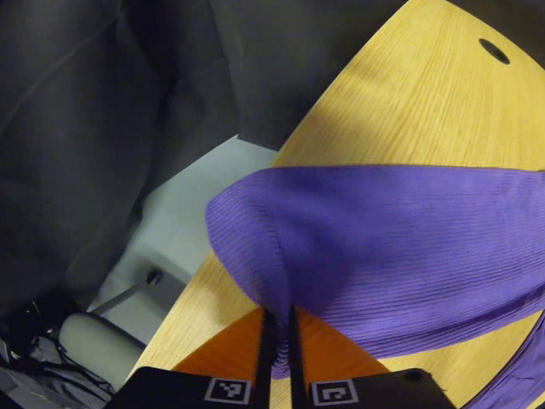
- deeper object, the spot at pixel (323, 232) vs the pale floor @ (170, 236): the pale floor @ (170, 236)
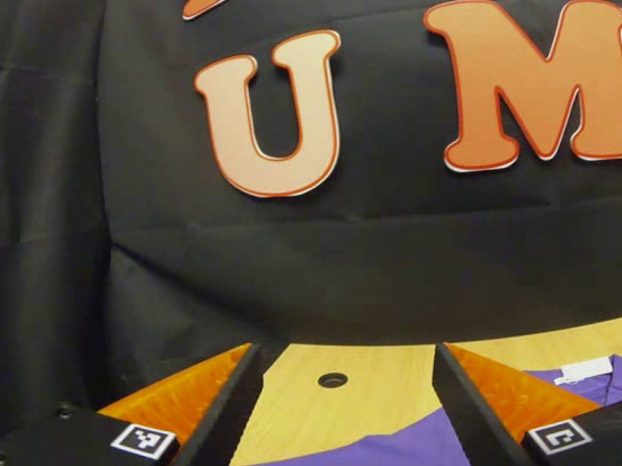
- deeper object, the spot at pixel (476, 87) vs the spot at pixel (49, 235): the spot at pixel (49, 235)
